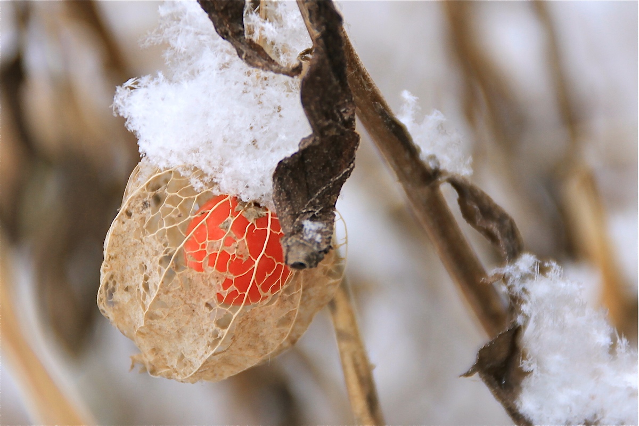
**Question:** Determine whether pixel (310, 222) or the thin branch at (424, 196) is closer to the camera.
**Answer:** pixel (310, 222)

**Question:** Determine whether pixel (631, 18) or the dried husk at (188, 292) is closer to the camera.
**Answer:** the dried husk at (188, 292)

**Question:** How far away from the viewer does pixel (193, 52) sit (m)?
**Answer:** around 0.061 metres

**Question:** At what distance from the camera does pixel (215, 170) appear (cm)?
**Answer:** around 6.1 centimetres

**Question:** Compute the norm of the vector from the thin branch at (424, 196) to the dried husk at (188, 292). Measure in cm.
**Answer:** around 3.6 centimetres

